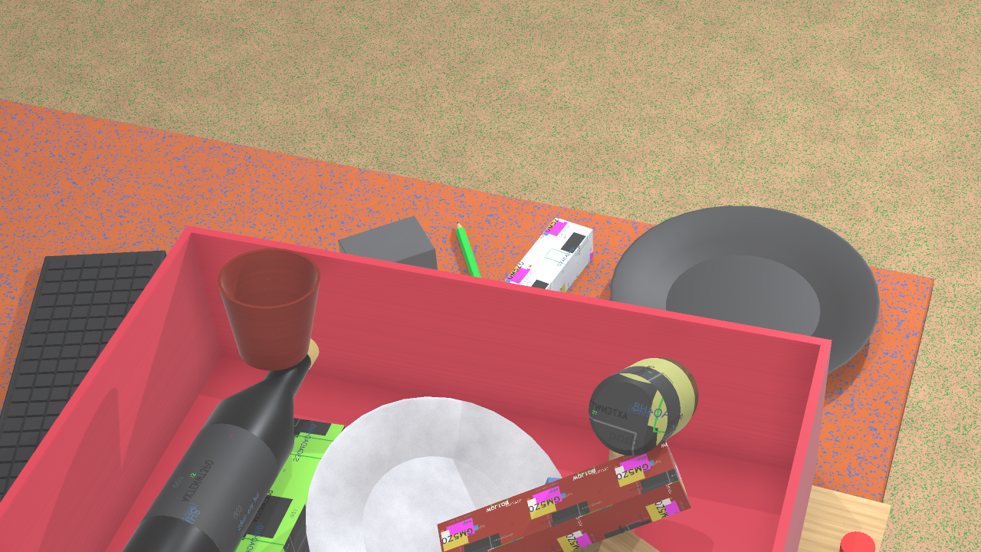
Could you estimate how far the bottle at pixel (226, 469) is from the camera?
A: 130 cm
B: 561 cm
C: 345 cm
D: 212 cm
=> A: 130 cm
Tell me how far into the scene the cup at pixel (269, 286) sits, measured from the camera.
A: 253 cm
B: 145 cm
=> B: 145 cm
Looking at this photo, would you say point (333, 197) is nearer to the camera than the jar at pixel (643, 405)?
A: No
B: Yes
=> A: No
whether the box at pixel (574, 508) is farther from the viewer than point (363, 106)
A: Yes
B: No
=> B: No
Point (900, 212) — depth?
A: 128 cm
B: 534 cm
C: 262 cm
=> C: 262 cm
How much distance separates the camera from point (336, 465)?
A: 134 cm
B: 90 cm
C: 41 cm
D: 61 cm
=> A: 134 cm
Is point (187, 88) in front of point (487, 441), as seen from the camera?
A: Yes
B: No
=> B: No
